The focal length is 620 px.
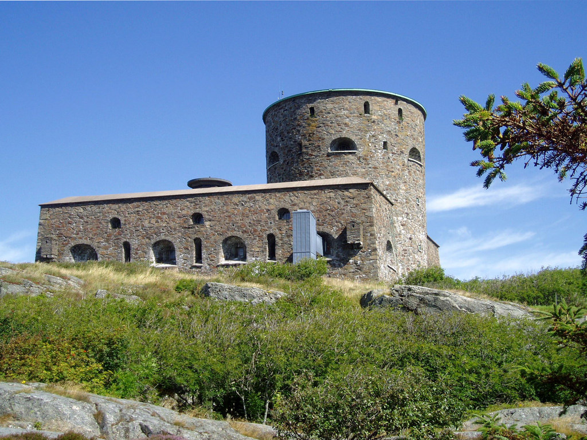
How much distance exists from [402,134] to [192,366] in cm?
2074

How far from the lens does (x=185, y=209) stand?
28422mm

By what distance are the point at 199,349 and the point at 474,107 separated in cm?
1035

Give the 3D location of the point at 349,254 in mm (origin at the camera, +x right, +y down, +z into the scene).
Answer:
(2404, 1477, 26469)

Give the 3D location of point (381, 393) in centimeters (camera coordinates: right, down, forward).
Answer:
(153, 303, 1081)

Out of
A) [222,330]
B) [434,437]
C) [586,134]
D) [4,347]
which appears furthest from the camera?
[222,330]

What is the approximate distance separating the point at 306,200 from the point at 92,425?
686 inches

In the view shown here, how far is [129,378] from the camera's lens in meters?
14.1

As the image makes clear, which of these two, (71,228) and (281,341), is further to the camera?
(71,228)

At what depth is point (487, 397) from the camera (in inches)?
647

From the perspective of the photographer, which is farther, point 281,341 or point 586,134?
point 281,341

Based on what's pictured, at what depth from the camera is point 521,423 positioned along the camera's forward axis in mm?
13133

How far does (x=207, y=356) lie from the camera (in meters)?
15.1

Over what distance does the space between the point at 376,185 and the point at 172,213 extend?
31.9ft

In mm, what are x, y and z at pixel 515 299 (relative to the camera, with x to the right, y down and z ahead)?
(9011, 3244, 25219)

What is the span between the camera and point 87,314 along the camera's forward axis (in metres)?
17.1

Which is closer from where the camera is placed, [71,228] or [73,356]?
[73,356]

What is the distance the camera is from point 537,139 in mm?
6828

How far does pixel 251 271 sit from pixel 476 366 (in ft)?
35.0

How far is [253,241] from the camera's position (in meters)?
27.3

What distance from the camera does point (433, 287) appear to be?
2538 centimetres

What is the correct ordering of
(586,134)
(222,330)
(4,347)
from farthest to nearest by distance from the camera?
(222,330) → (4,347) → (586,134)

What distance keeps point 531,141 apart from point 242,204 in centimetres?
2149
